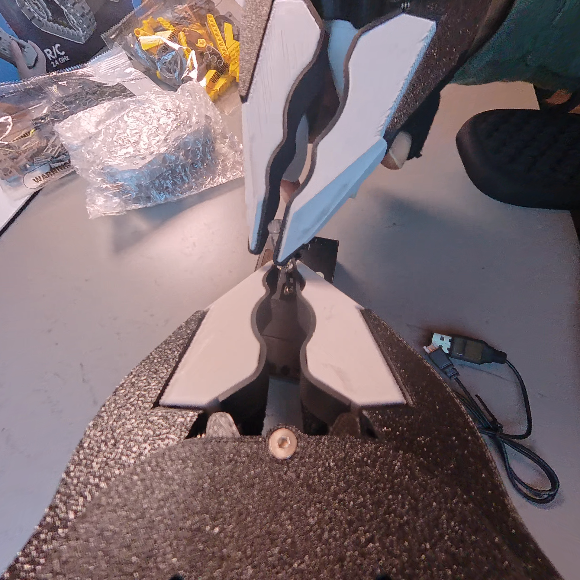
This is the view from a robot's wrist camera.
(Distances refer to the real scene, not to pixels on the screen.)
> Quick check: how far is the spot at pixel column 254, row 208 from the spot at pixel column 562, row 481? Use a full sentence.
The estimated distance from the spot at pixel column 562, row 481 to the spot at pixel column 254, row 208 is 0.230 metres.
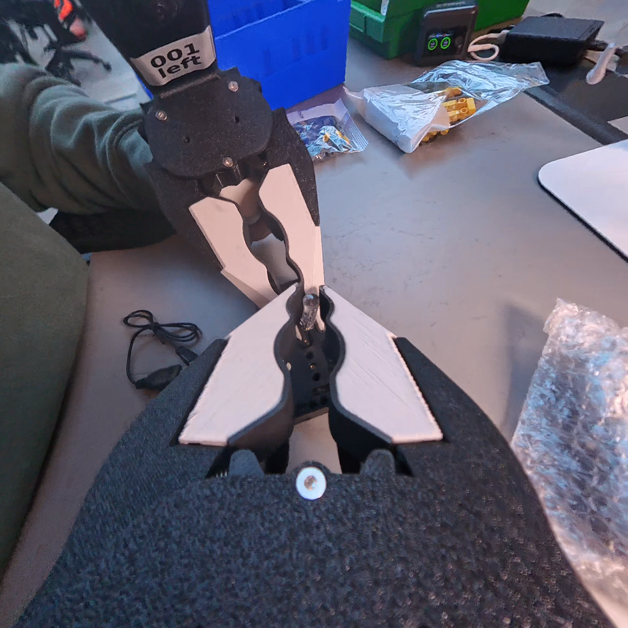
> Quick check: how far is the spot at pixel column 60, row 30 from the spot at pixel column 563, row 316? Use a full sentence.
The estimated distance from the spot at pixel column 563, row 316 to the spot at pixel column 60, row 30 is 4.930 metres.
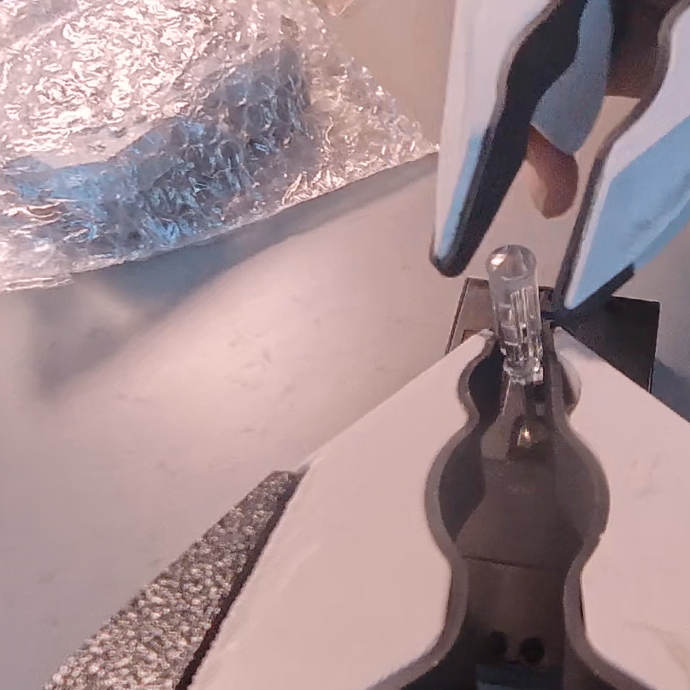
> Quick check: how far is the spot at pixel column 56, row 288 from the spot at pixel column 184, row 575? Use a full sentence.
The estimated distance from the spot at pixel column 184, row 575 to the spot at pixel column 56, row 288 is 0.193 metres.
